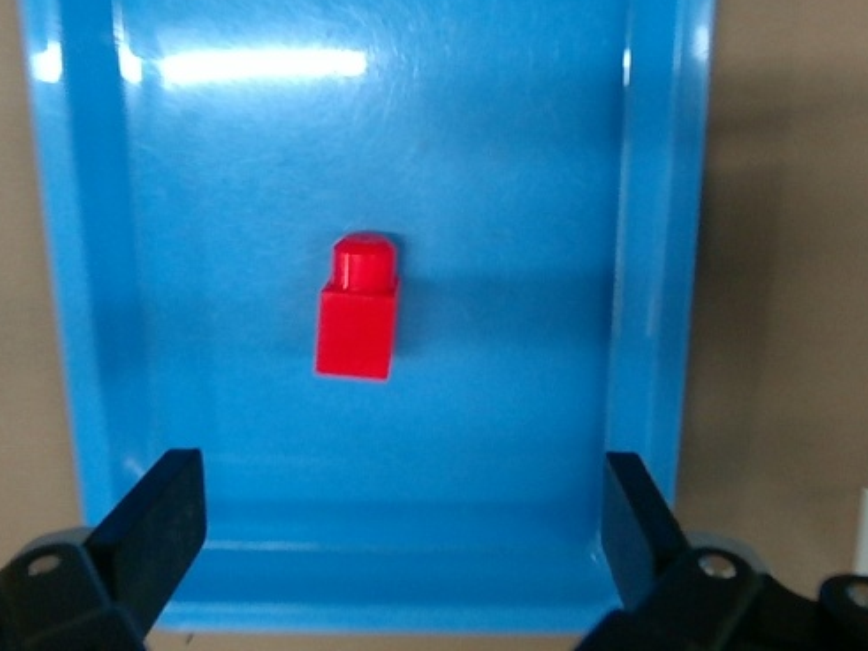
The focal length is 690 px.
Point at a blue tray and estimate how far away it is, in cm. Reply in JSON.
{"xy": [442, 53], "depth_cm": 28.8}
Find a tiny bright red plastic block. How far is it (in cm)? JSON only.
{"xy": [359, 296], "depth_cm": 28.1}
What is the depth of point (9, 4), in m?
0.283
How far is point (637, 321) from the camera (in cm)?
29.9
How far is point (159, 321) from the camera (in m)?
0.313
